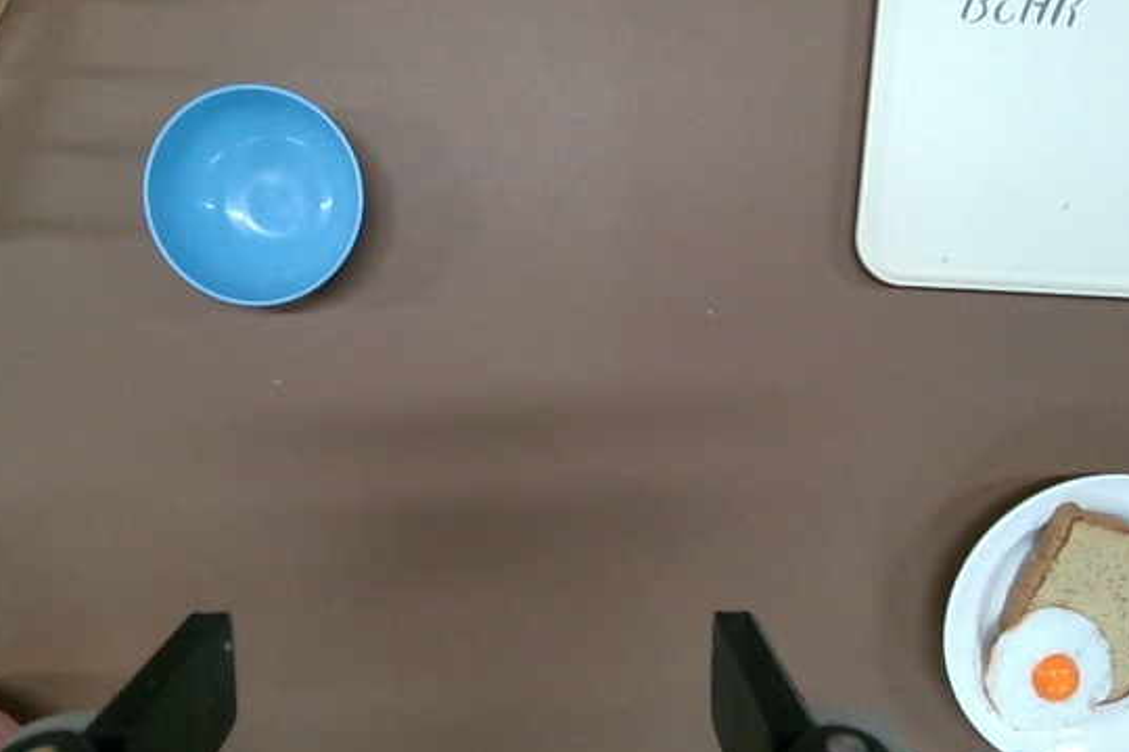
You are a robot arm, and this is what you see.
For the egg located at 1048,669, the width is 8.0 centimeters.
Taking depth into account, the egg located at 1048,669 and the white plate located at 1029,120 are 37.6 centimeters apart.
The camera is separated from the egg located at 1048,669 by 54.9 centimeters.
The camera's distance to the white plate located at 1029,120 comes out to 54.6 centimeters.
